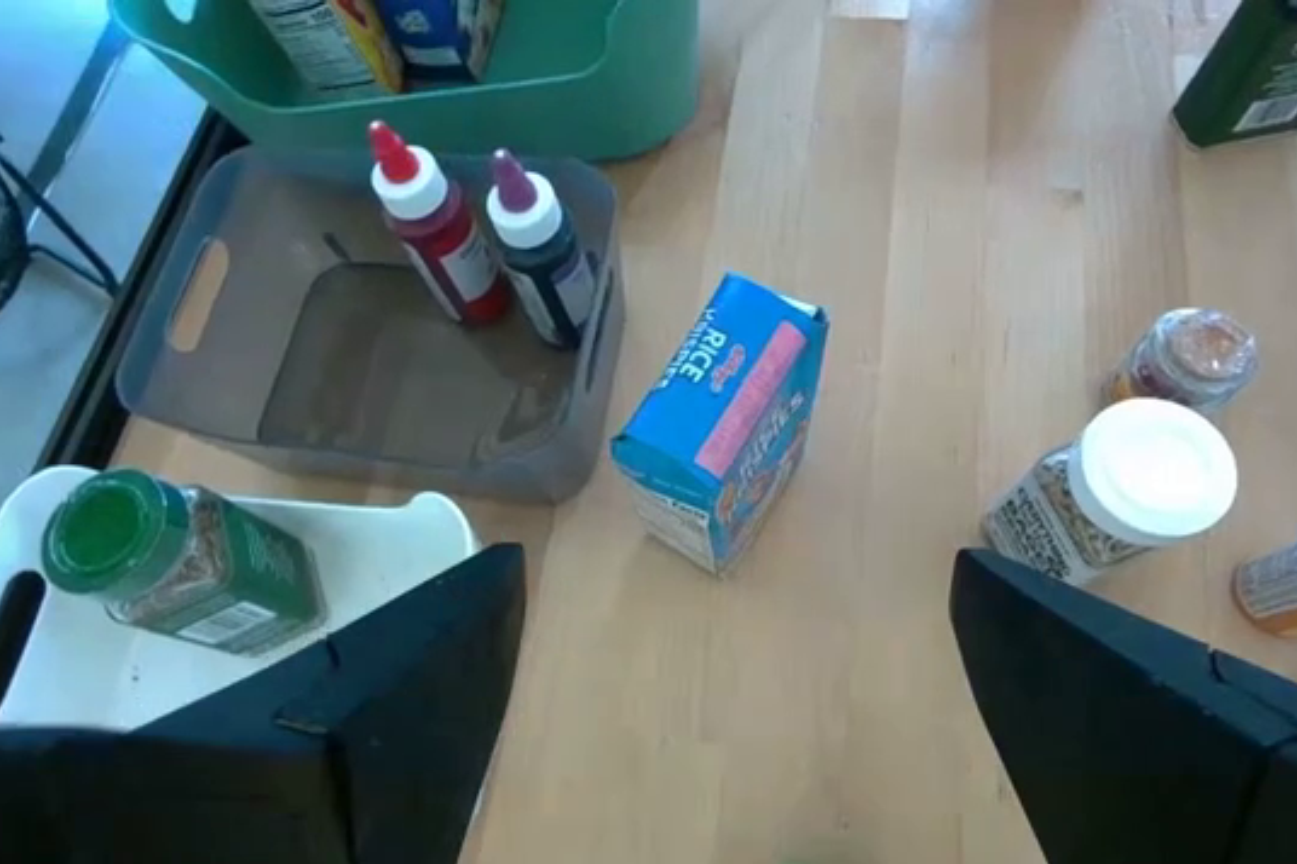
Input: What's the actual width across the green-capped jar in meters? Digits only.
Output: 0.058
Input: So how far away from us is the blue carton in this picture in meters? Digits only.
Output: 0.237
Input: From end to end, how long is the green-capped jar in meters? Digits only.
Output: 0.108
